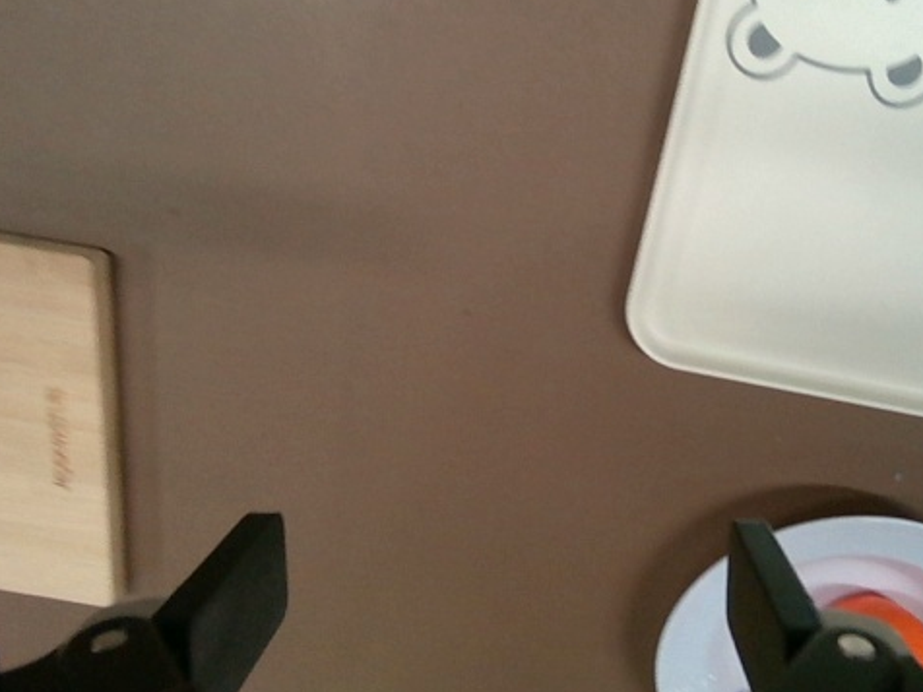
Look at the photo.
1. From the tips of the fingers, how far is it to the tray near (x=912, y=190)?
~305 millimetres.
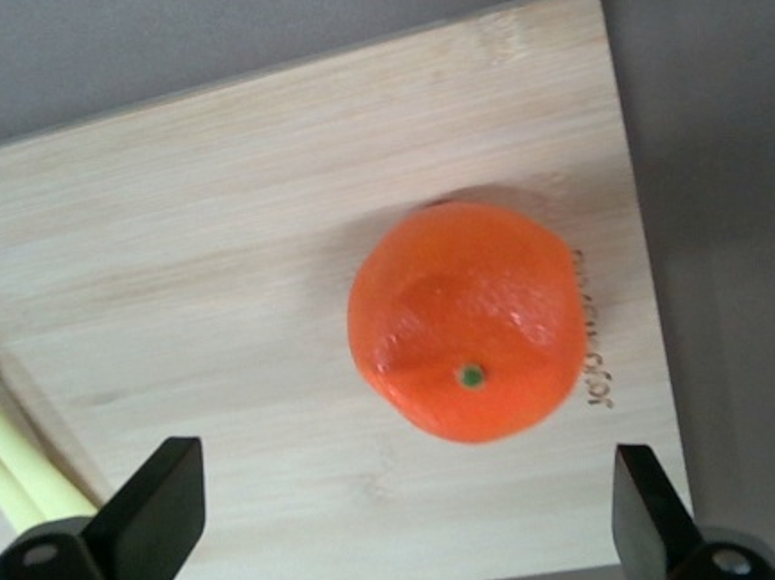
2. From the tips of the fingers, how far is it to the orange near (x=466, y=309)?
~49 millimetres.
